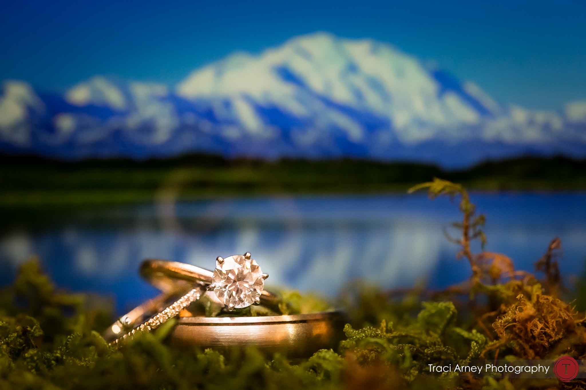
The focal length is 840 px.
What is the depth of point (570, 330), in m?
0.103
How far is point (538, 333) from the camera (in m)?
0.102
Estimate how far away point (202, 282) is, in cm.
11.2
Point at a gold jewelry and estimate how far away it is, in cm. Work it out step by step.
Position in the image: (263, 332)
Edges: (170, 335), (343, 332)
Apparent span = sqrt((343 - 170)**2 + (335 - 332)**2) = 173 px
Actual span ~ 2.2 cm
Depth = focal length * actual span / apparent span = 840 * 2.2 / 173 = 10.7 cm
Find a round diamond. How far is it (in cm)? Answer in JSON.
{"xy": [238, 281], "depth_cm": 11.0}
